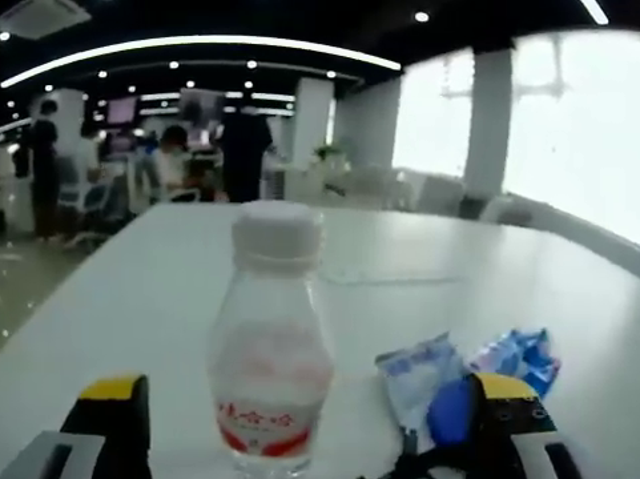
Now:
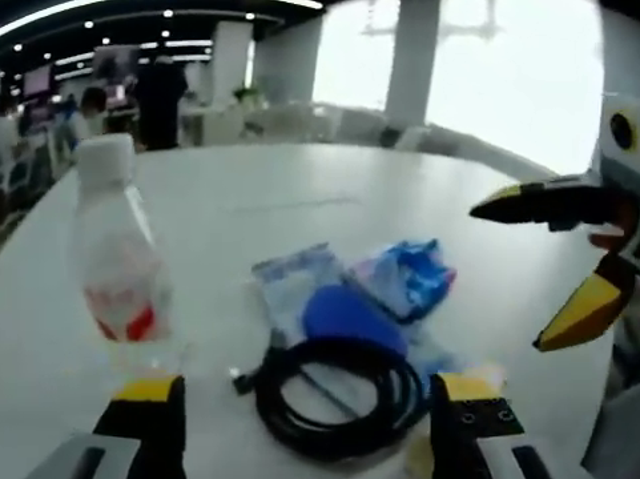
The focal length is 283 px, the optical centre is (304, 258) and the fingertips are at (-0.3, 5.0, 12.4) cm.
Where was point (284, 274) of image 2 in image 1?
[409, 367]
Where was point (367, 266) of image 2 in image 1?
[490, 361]
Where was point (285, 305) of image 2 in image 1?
[411, 402]
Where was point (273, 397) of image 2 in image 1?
out of view
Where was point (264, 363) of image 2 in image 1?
[394, 469]
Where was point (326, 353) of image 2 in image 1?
[455, 457]
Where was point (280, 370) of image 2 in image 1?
[409, 476]
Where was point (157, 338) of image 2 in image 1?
[299, 454]
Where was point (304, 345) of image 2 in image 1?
[434, 450]
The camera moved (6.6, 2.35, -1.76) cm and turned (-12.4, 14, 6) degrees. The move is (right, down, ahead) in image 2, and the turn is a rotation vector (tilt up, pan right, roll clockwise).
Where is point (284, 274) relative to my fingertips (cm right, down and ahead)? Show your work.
Match in image 1: (409, 367)
Lens distortion: too large to triangulate
Depth ≈ 29.6 cm
Right of the camera = (x - centre x) × depth / focal length = (284 - 304) × 29.6 / 283 = -2.1 cm
Down from the camera = (y - centre y) × depth / focal length = (274 - 258) × 29.6 / 283 = 1.7 cm
From the fingertips = (right, down, depth) - fingertips = (-2.1, 1.7, 29.6) - (-0.3, 5.0, 12.4) = (-1.8, -3.3, 17.2) cm
Between the fingers? no
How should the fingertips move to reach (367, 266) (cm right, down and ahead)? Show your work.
Match in image 1: (490, 361)
Lens distortion: too large to triangulate
Depth ≈ 30.4 cm
Right of the camera = (x - centre x) × depth / focal length = (367 - 304) × 30.4 / 283 = 6.8 cm
Down from the camera = (y - centre y) × depth / focal length = (266 - 258) × 30.4 / 283 = 0.9 cm
From the fingertips = (right, down, depth) - fingertips = (6.8, 0.9, 30.4) - (-0.3, 5.0, 12.4) = (7.1, -4.1, 18.0) cm
Between the fingers? no
